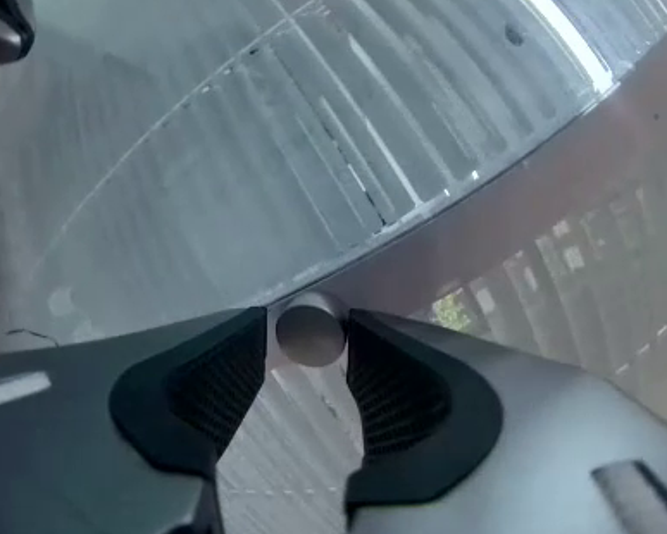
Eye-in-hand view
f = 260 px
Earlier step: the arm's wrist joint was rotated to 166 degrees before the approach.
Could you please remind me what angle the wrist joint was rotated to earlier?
166 degrees
how far away is the point located at <309, 335> from the camera in this shot
Around 11.2cm.
Range to point <292, 93>?
Around 12.8cm.
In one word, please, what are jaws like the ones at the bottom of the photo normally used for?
Gripping
point <388, 355> vs point <285, 57>, which is further away
Point <285, 57>.
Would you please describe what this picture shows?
Two grey jaws with black ribbed pads have a round grey object between them, in front of a shiny, curved surface with streaks and reflections.
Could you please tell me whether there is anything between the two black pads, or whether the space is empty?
There is a round grey object between the two black pads.
How far from the camera would you say point <174, 371> is?
Around 5.8cm.
